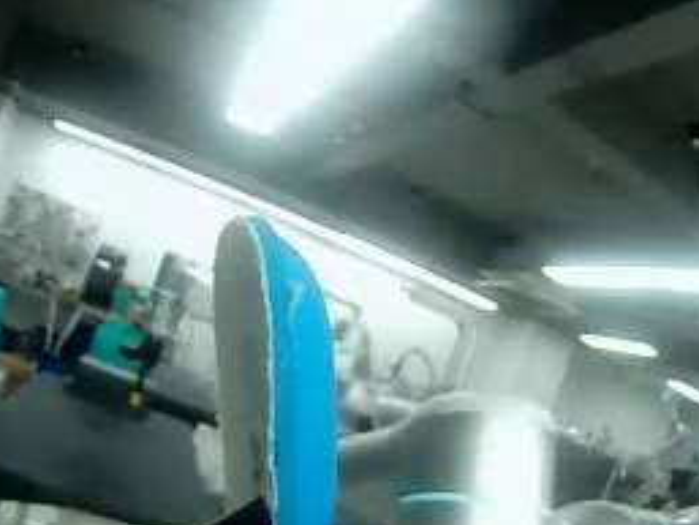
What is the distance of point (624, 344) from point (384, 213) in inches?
136.72

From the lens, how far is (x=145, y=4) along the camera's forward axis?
397.8cm

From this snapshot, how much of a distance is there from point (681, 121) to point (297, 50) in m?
2.47

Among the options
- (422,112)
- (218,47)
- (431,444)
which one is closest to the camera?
(431,444)

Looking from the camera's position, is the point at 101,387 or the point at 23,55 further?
the point at 23,55

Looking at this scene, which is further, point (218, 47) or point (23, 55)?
point (23, 55)

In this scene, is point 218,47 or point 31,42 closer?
point 218,47

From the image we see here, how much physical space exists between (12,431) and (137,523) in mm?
492

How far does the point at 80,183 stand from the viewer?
5952 millimetres

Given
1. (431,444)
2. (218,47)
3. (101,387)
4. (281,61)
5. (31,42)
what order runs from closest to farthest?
(431,444) → (101,387) → (281,61) → (218,47) → (31,42)

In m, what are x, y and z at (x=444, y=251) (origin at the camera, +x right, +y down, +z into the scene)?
(1.089, -0.128, 6.513)

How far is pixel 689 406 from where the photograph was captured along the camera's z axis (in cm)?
651.5

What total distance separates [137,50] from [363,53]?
245.3 cm

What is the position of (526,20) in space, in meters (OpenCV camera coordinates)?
(0.990, -1.335, 2.874)

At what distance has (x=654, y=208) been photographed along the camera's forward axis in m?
4.14

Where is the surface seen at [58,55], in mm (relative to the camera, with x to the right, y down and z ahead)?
(-3162, -2356, 5501)

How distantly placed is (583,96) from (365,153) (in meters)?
2.02

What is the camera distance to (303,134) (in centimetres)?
551.5

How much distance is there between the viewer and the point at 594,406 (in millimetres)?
6950

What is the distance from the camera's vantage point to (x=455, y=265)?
6532 mm

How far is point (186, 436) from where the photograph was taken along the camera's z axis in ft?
7.06

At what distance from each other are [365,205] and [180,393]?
3.92 metres

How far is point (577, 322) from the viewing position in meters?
7.13
